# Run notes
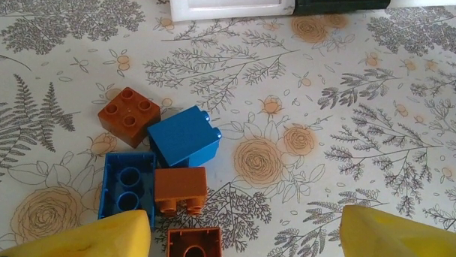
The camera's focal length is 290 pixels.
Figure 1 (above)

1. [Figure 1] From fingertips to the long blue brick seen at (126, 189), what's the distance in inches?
4.7 inches
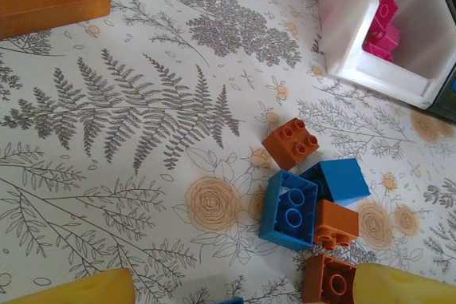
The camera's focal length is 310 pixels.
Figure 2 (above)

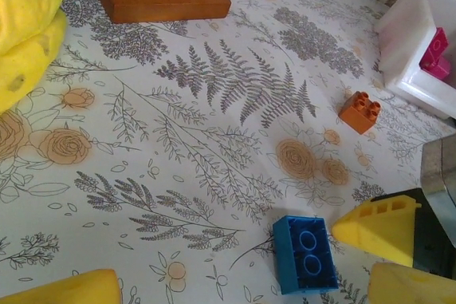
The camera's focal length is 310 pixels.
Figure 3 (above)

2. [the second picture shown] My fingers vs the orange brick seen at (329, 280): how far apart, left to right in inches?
2.3 inches right
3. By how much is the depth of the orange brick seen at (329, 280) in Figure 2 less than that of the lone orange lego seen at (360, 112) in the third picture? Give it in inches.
4.2 inches
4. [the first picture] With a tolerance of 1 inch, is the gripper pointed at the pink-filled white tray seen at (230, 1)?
no
